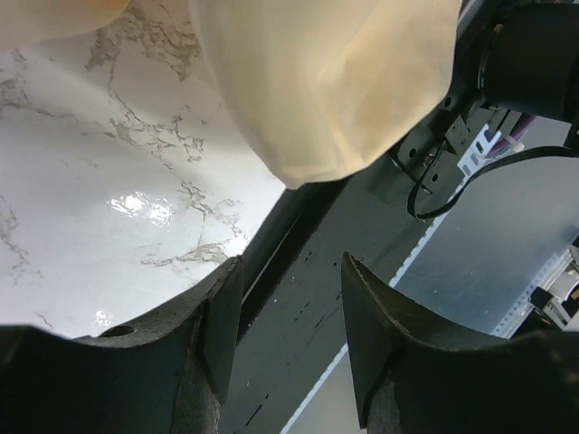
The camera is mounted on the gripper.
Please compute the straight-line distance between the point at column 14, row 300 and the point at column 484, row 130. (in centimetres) 32.8
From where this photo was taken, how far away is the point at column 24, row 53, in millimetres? 120
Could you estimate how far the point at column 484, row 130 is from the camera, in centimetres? 28.9
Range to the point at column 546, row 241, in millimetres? 497
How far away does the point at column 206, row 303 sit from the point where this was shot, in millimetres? 92
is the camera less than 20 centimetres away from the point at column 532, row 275 No.
